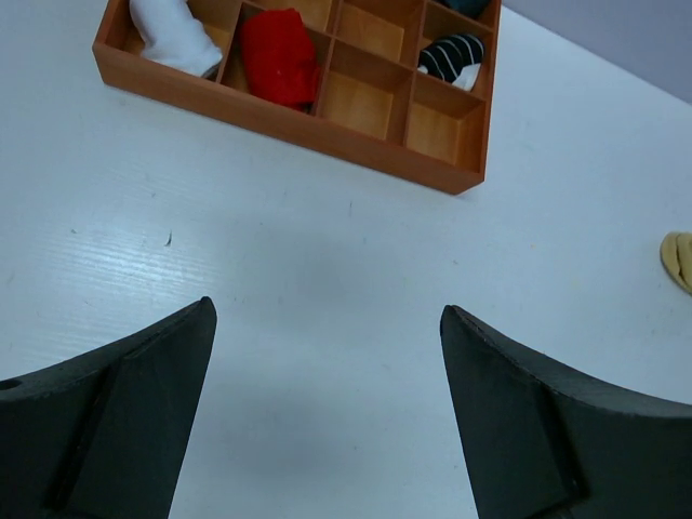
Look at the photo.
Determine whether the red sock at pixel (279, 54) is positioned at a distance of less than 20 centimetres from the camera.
nope
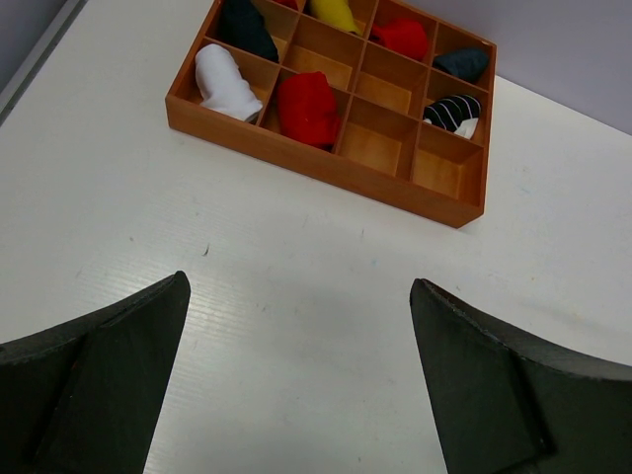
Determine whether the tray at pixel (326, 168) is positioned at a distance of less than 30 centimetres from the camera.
nope
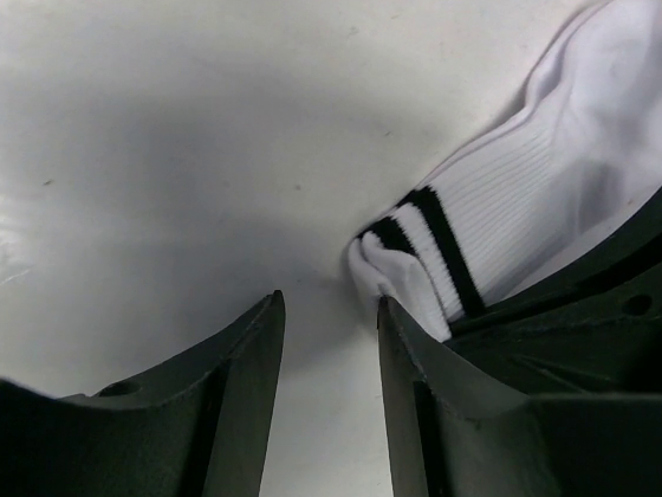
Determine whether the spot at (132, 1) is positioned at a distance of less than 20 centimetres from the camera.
yep
